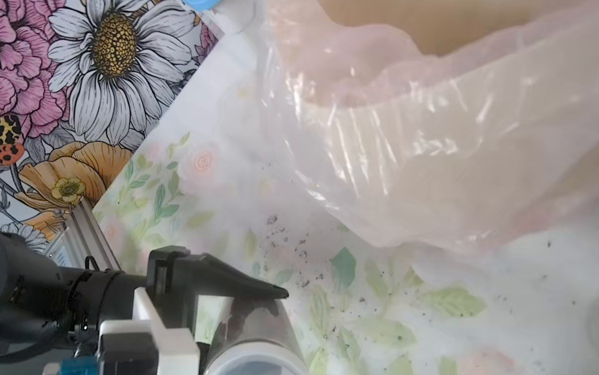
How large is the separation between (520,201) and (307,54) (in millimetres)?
127

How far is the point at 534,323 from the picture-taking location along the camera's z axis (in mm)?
329

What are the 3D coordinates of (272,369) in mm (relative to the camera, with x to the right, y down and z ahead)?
(-13, 77, 146)

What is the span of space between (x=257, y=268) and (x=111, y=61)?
0.446m

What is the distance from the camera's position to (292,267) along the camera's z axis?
1.418 feet

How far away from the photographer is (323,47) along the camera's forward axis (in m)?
0.190

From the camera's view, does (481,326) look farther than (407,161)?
Yes

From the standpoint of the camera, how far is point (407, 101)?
158mm

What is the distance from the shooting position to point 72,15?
20.46 inches

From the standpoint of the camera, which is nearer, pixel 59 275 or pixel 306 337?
pixel 59 275

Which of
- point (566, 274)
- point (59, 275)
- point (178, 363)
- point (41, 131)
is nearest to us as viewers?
point (178, 363)

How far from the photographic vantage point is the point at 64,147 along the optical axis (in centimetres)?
59.5

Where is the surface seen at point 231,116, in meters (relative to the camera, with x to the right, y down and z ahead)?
(-0.121, -0.111, 0.584)

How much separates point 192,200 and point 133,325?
0.404 metres

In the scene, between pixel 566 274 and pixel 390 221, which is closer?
pixel 390 221

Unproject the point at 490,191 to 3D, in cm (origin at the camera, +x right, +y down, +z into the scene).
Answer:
(8.9, 0.3, 17.7)

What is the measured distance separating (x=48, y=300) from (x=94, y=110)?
0.522 metres

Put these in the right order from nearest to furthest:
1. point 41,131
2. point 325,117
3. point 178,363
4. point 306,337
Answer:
point 178,363, point 325,117, point 306,337, point 41,131

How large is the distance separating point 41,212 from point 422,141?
74.2 centimetres

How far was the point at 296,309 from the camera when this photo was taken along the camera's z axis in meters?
0.409

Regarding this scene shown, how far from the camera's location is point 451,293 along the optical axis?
1.182 ft

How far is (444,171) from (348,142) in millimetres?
44

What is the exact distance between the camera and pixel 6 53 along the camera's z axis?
0.479m
